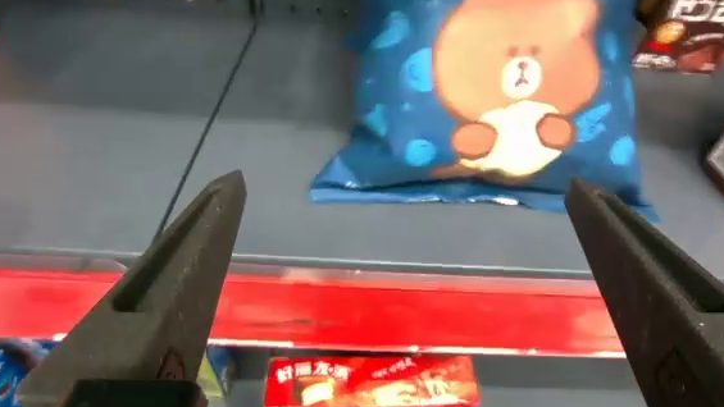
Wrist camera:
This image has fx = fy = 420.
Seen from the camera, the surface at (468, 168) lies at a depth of 23.2 centimetres.
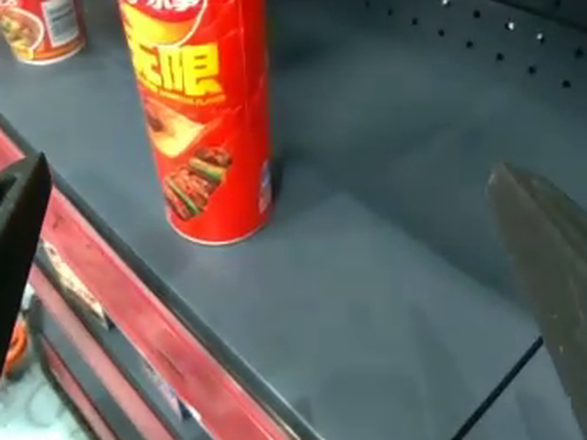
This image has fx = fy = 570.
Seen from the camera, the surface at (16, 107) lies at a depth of 43.4 centimetres.
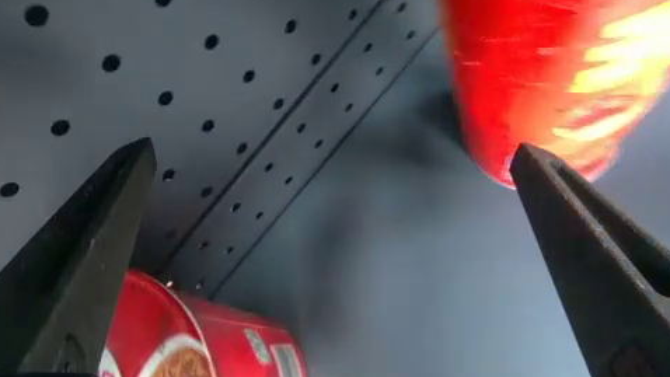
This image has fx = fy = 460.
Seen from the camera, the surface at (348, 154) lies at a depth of 25.3 centimetres.
